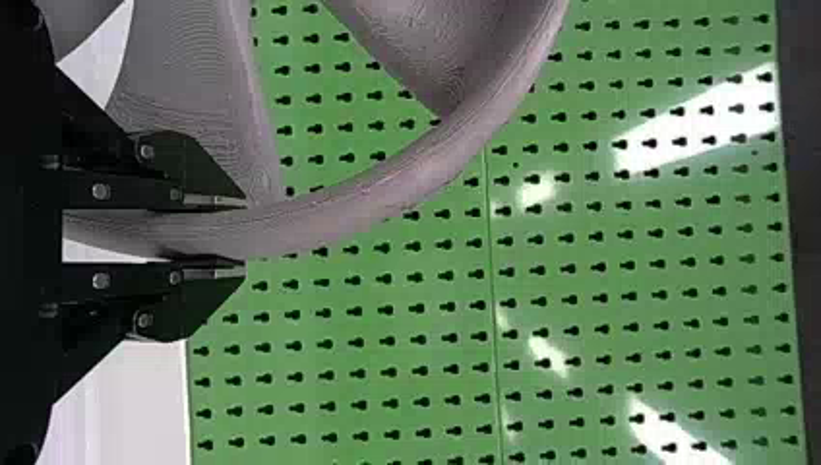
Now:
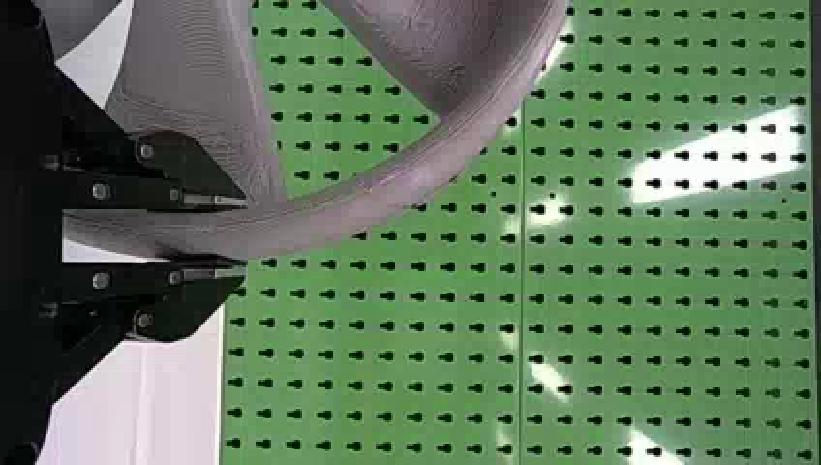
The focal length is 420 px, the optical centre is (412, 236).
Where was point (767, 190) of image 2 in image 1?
[737, 144]
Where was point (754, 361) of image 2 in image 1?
[733, 319]
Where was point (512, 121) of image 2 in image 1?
hidden
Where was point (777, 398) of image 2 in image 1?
[758, 354]
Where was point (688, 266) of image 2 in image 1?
[660, 227]
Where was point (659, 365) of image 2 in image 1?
[637, 331]
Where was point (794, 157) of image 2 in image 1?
[763, 108]
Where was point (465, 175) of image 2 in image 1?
hidden
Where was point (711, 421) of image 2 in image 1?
[693, 384]
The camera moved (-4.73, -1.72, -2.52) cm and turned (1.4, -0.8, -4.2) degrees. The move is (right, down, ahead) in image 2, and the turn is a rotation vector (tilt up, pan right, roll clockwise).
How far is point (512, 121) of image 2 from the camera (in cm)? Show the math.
In image 1: hidden, so can't triangulate
Estimated depth ≈ 65.9 cm
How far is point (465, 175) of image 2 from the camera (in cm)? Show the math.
In image 1: hidden, so can't triangulate
Estimated depth ≈ 65.8 cm
